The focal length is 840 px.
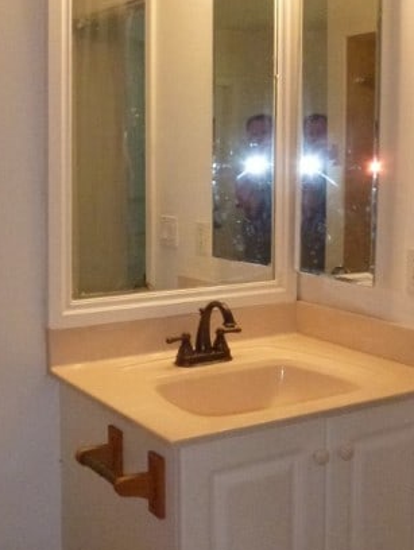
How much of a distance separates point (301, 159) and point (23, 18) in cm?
84

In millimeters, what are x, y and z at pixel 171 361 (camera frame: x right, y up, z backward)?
(-86, -214, -2051)

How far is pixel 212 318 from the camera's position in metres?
2.22

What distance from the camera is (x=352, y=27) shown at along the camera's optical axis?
2.13 m

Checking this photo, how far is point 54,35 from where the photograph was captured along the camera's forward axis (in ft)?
6.15

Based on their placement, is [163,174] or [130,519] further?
[163,174]

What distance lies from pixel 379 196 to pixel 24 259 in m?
0.86

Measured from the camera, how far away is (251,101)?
7.40 feet

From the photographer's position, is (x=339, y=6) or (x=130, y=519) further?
(x=339, y=6)

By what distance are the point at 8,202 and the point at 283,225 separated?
2.63 ft

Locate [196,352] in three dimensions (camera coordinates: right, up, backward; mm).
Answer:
(-27, -189, -2036)

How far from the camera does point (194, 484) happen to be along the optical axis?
1520mm

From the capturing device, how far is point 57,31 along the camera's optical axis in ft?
6.16

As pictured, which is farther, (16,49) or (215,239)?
(215,239)

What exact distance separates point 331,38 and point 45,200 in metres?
0.85

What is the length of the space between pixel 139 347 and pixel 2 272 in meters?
0.40

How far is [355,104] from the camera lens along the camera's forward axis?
2.13 metres

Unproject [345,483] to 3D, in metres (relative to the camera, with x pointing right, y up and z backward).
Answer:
(0.29, -0.43, -1.75)

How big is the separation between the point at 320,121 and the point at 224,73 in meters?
0.28

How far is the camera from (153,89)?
82.8 inches

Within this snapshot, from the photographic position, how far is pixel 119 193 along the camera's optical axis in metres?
2.06
